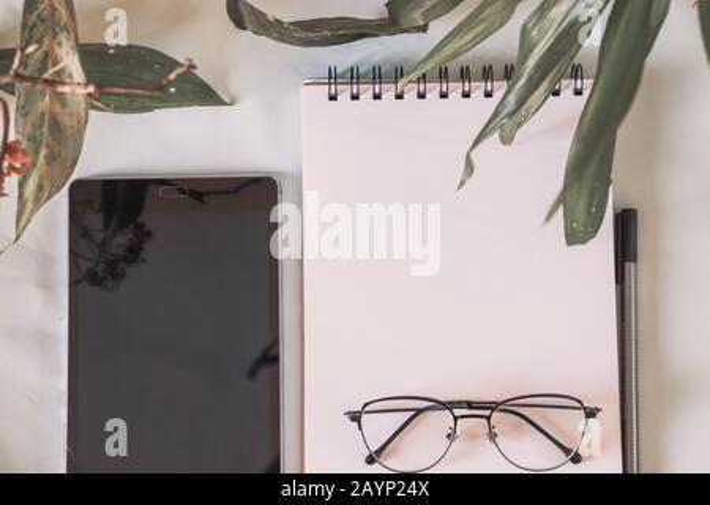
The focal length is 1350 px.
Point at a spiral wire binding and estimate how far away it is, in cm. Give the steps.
Position in the image: (442, 82)
Edges: (328, 86), (584, 82)
Size in pixels = √((584 - 328)² + (86 - 82)²) = 256 px
Real size ≈ 13.9 cm
Depth = focal length · real size / size in pixels = 1350 · 13.9 / 256 = 73.3 cm
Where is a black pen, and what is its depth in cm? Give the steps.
Position in the image: (628, 335)
Edges: (625, 209), (631, 471)
Size in pixels = √((631 - 625)² + (471 - 209)²) = 262 px
Real size ≈ 14.2 cm
Depth = focal length · real size / size in pixels = 1350 · 14.2 / 262 = 73.2 cm
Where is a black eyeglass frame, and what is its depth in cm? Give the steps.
Position in the image: (474, 415)
Edges: (347, 418), (600, 412)
Size in pixels = √((600 - 347)² + (418 - 412)²) = 253 px
Real size ≈ 13.6 cm
Depth = focal length · real size / size in pixels = 1350 · 13.6 / 253 = 72.6 cm
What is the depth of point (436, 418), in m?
0.733
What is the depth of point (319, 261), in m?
0.736
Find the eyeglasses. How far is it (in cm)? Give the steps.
Position in the image: (507, 430)
Edges: (362, 430), (586, 430)
Size in pixels = 586 - 362 = 224 px
Real size ≈ 12.1 cm
Depth = focal length · real size / size in pixels = 1350 · 12.1 / 224 = 72.9 cm
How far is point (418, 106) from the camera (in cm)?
73.4
